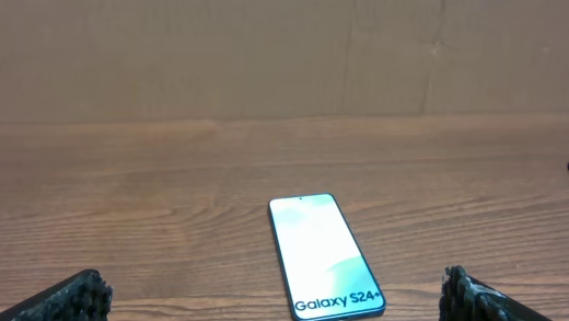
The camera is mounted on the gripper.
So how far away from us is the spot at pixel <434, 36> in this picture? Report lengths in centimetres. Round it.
58 cm.

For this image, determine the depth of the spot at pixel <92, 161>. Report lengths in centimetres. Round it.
49 cm.

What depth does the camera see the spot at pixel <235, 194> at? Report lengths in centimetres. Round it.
42 cm.

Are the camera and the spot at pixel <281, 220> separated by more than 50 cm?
Nope.

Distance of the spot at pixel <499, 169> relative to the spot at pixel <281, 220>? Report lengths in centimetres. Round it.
31 cm.

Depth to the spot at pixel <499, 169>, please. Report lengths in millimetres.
476 mm.

